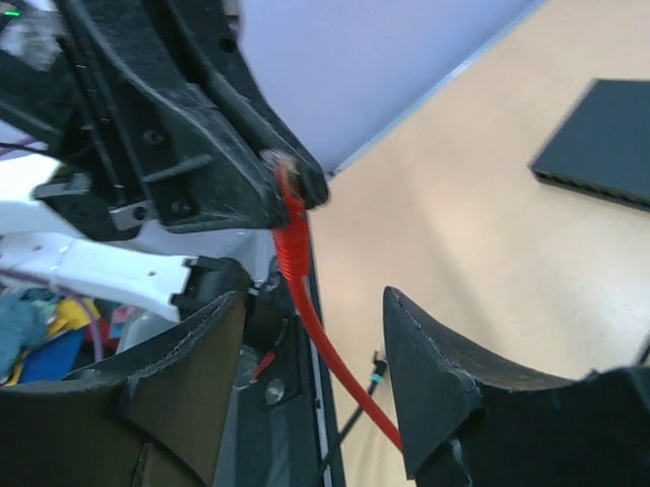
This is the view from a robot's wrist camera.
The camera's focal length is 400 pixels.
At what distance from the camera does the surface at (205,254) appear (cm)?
83
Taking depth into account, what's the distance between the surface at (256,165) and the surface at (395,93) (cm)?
58
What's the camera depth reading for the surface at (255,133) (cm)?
13
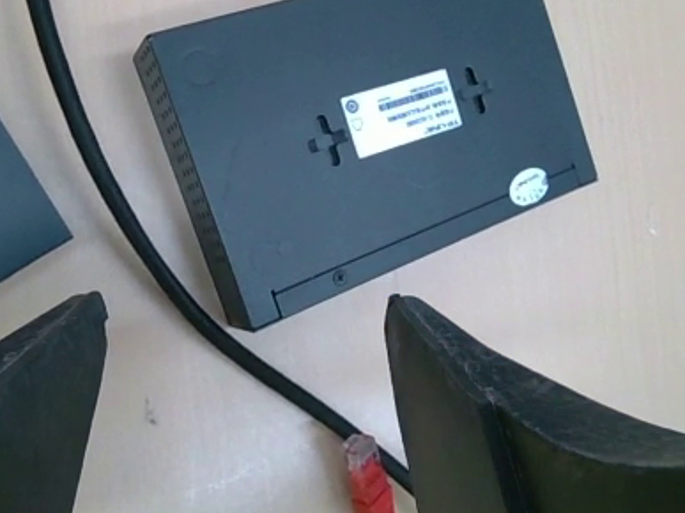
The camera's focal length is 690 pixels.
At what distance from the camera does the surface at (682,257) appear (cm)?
34
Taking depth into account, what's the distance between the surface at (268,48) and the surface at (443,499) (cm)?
16
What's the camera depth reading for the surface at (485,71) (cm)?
27
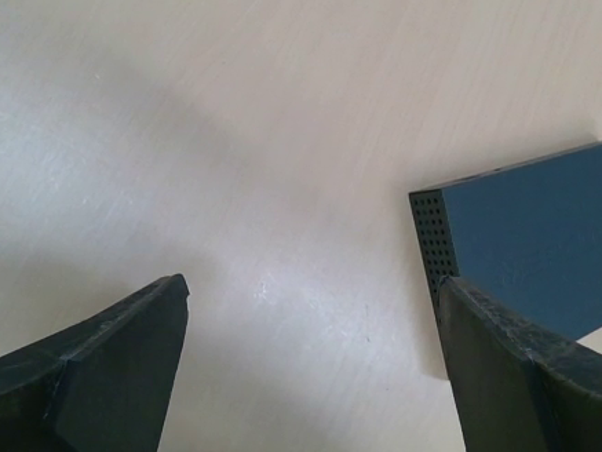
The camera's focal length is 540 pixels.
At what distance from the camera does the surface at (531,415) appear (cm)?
8
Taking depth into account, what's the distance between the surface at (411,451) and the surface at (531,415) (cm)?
20
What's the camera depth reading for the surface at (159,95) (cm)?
22
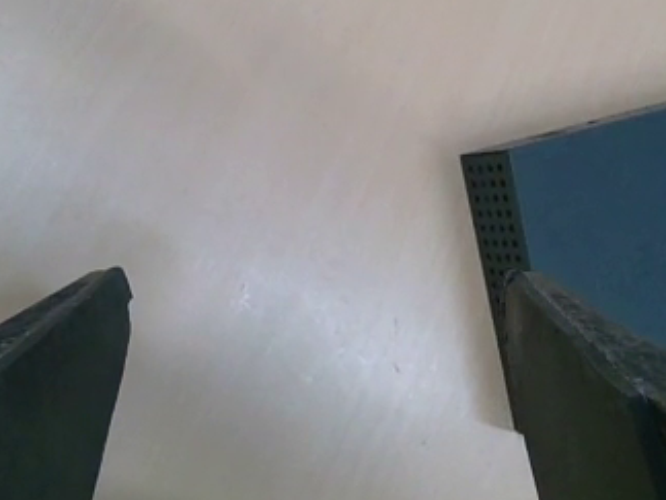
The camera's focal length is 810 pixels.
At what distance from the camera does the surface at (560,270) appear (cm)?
26
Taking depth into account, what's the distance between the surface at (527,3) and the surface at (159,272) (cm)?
16
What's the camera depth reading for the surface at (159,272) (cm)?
23
